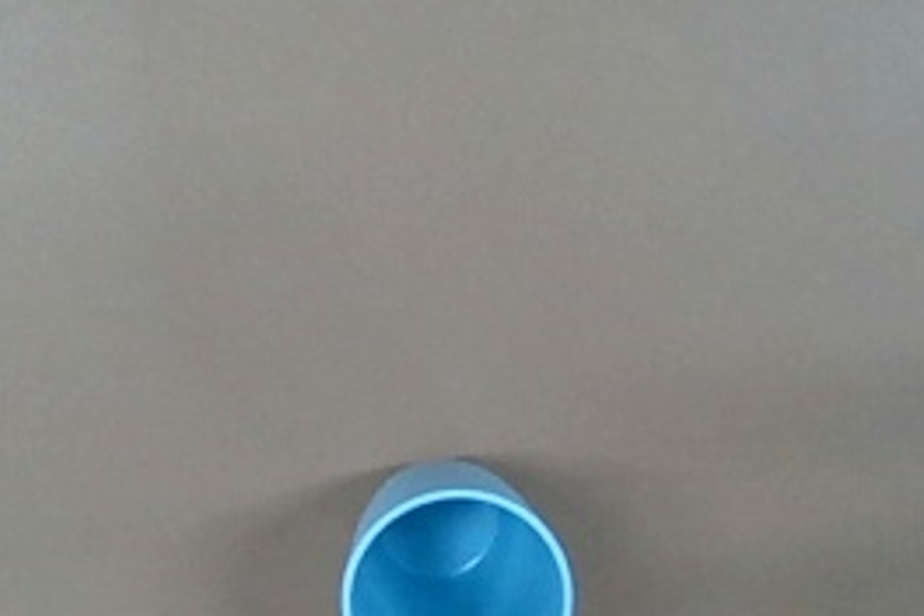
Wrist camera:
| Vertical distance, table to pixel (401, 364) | 0.0 cm |
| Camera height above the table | 54.1 cm |
